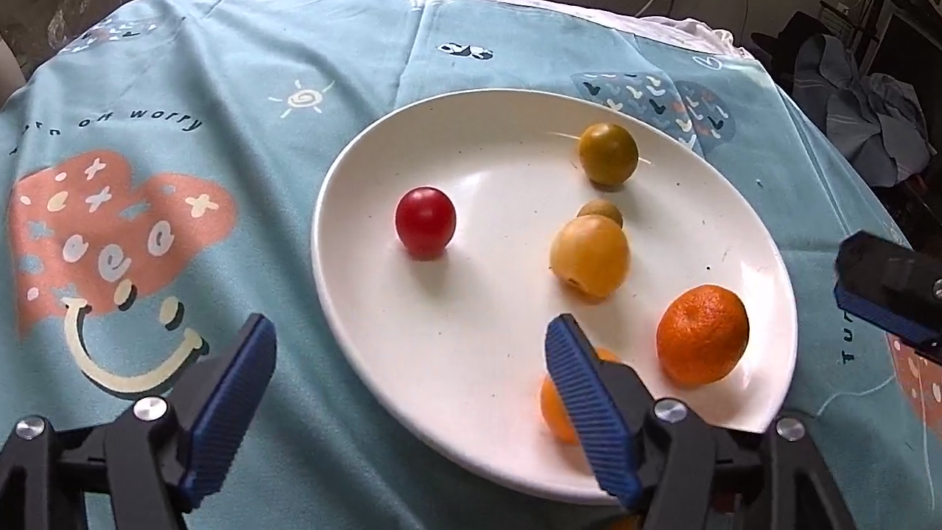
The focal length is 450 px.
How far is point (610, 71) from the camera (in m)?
0.386
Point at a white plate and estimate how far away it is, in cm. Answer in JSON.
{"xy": [443, 339], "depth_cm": 18.7}
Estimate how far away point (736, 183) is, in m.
0.274
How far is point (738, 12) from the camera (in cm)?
94.1
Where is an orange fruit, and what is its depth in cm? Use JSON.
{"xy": [701, 339], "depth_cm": 15.9}
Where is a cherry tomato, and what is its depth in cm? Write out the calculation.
Location: (427, 220)
Edge pixels: (425, 187), (425, 259)
Span in pixels = 259 - 187 = 72 px
True span ≈ 3.3 cm
Distance from the camera = focal length * true span / span in pixels = 450 * 3.3 / 72 = 20.6 cm
